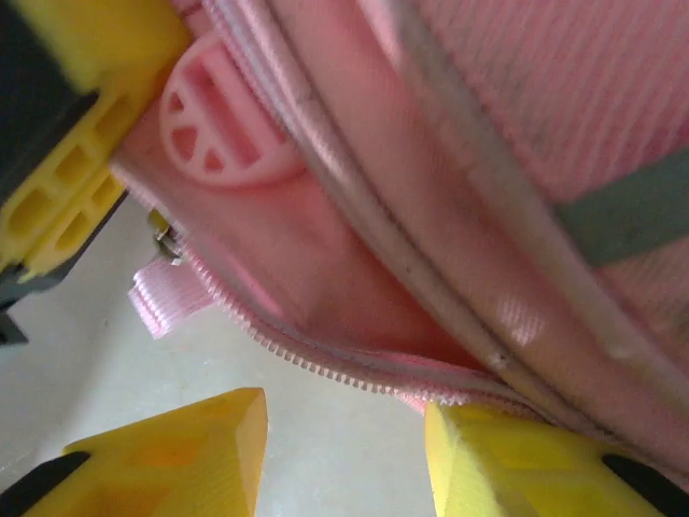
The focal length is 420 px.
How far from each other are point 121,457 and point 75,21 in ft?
0.235

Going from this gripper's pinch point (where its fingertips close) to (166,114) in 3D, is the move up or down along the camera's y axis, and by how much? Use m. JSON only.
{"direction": "up", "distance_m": 0.062}

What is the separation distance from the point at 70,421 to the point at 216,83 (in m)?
0.230

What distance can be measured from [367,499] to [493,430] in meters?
0.124

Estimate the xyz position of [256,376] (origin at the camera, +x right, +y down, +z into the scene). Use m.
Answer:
(-0.036, 0.050, 0.179)

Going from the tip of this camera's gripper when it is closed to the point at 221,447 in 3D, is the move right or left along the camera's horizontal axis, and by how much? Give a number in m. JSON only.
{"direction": "left", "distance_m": 0.020}

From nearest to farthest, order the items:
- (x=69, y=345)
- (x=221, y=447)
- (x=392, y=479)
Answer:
1. (x=221, y=447)
2. (x=392, y=479)
3. (x=69, y=345)

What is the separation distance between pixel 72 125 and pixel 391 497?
0.549 ft

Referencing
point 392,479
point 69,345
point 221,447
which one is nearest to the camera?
point 221,447

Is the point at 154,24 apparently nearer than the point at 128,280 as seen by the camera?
Yes

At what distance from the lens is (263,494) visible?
19.2 centimetres

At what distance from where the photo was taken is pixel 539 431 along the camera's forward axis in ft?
0.235

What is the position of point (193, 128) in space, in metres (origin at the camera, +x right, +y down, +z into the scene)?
(-0.029, -0.025, 0.081)

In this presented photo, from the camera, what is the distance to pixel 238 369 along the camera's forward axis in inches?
7.15

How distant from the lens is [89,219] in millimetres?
92

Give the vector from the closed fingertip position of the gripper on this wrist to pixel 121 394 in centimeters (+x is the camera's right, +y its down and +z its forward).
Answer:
(-11.2, 3.5, 11.6)

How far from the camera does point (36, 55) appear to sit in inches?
2.65

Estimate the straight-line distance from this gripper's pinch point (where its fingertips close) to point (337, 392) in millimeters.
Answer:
76

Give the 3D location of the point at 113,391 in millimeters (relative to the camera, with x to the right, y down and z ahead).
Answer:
(-116, 67, 212)

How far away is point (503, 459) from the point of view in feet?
0.207

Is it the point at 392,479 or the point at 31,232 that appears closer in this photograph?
the point at 31,232

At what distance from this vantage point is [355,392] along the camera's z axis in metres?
0.164

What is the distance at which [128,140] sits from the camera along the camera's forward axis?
0.084 m

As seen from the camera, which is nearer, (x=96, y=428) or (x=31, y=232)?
(x=31, y=232)

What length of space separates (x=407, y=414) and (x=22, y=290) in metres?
0.127

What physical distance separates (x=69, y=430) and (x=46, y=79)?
0.751 feet

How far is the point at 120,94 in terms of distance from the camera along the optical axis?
0.244 ft
